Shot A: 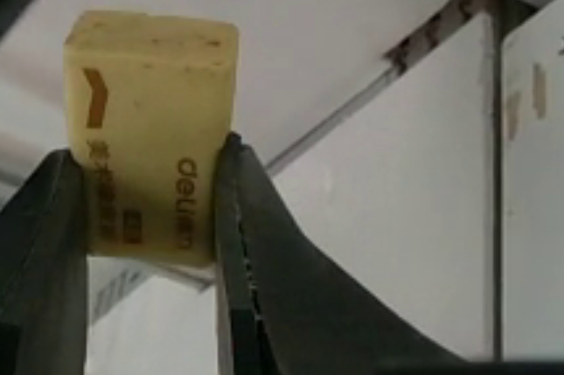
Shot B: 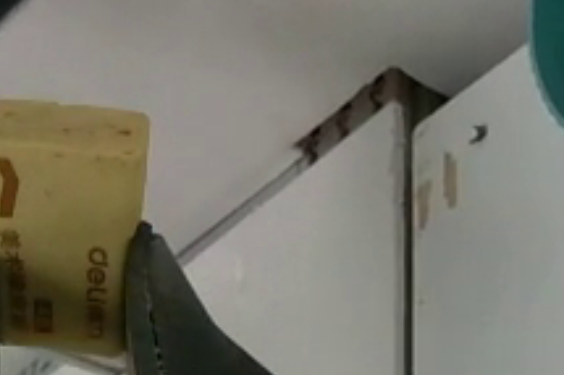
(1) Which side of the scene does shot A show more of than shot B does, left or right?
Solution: Left
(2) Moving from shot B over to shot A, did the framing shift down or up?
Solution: Down
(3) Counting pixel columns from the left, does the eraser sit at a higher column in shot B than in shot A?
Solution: No
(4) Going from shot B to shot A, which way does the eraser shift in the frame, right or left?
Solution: Right
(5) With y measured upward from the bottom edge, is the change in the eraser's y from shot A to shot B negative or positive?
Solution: Negative
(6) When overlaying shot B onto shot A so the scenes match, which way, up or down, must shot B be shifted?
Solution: Up
